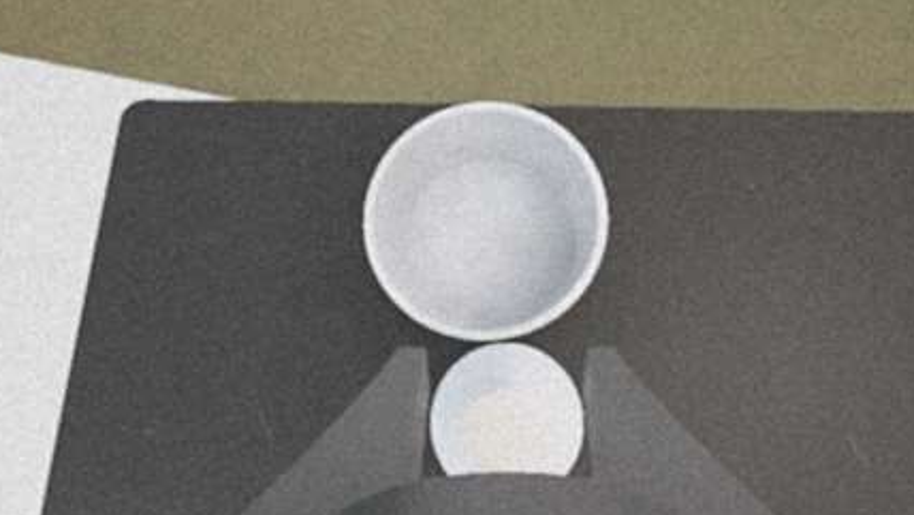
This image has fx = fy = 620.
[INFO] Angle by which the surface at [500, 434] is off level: 0 deg
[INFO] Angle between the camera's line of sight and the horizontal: 79 deg
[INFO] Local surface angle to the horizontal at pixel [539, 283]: 0 deg
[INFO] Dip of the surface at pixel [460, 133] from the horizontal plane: 85 deg
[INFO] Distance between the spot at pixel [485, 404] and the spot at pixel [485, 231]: 20.5 cm
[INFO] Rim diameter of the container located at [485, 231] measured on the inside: 12.8 cm
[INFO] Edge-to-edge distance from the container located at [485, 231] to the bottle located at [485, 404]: 0.4 cm
